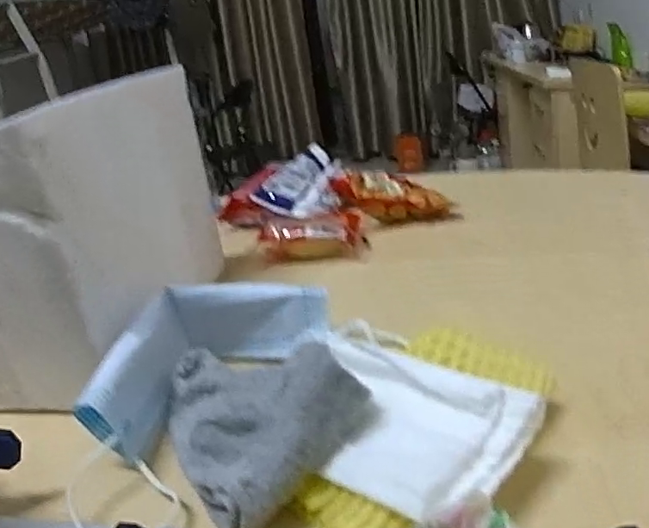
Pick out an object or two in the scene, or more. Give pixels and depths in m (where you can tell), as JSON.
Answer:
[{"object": "white face mask", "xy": [428, 437], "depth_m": 0.167}, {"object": "yellow cloth", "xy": [488, 363]}, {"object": "grey sock", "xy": [256, 437], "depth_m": 0.190}, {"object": "blue face mask", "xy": [213, 333], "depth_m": 0.278}, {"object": "white foam block", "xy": [49, 239], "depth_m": 0.220}]

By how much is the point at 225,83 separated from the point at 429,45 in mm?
1458

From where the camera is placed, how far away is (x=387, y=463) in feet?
0.534

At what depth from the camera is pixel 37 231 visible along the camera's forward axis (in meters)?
0.217

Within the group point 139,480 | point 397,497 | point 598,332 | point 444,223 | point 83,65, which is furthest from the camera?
point 83,65

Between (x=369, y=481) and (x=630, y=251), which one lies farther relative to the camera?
(x=630, y=251)

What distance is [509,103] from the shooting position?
7.602 feet

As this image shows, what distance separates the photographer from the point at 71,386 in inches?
10.09

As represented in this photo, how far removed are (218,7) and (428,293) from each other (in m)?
3.769

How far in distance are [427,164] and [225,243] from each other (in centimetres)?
309.7

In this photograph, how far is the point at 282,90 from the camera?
144.21 inches

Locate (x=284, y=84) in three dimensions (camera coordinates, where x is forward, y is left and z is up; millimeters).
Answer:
(3641, 300, 1293)

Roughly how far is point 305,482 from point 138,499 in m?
0.080

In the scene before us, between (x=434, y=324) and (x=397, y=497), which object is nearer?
(x=397, y=497)

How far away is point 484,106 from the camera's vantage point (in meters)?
2.838

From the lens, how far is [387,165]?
11.622ft

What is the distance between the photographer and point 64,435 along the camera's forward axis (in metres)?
0.253

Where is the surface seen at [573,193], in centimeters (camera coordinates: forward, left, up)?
(46.3, -23.2, 7.6)
